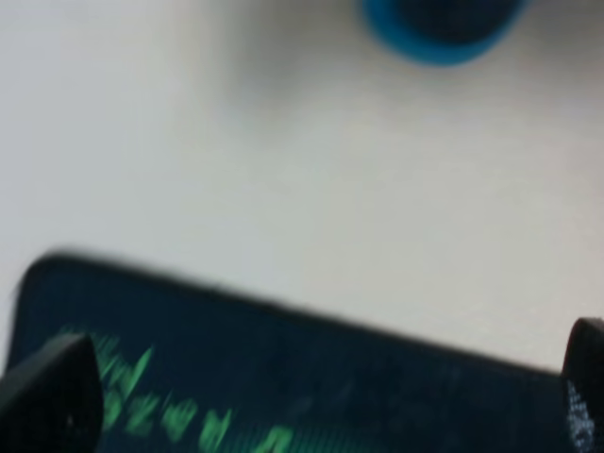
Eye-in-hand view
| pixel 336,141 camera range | 0.215 m |
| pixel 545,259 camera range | 0.235 m |
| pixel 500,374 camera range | 0.248 m |
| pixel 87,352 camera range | 0.117 m |
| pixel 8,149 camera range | 0.207 m |
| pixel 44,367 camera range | 0.103 m |
